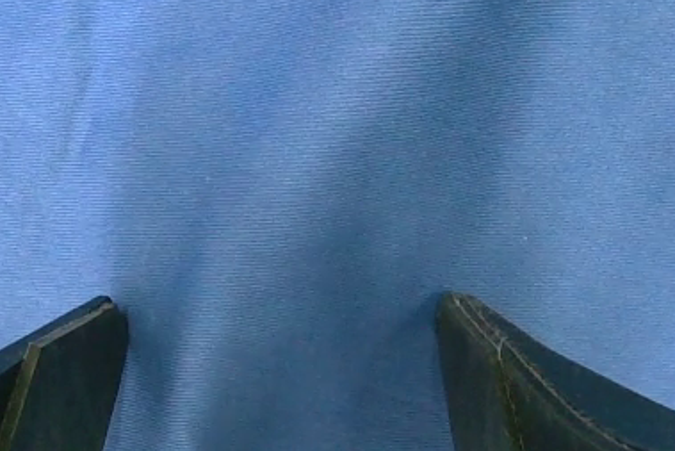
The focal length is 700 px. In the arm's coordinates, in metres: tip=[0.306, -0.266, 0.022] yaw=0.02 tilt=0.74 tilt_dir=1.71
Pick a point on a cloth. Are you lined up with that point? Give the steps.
Cloth: pixel (264, 65)
Where the gripper would land, going straight down: (279, 312)
Offset right in the image ≈ -0.002 m
Offset up in the image ≈ 0.051 m
Image right, in the arm's axes = (cos(yaw), sin(yaw)) = (cos(0.02), sin(0.02)) = (1.000, 0.020)
Image up, in the arm's axes = (-sin(yaw), cos(yaw)) = (-0.020, 1.000)
Move = offset right * image right + offset up * image up = -0.002 * (1.000, 0.020) + 0.051 * (-0.020, 1.000) = (-0.003, 0.051) m
New position = tip + move = (0.306, -0.266) + (-0.003, 0.051) = (0.303, -0.215) m
Length of the move = sqrt((-0.003)^2 + 0.051^2) = 0.051 m
Lined up (within 0.02 m)? 0.051 >= 0.02, so no
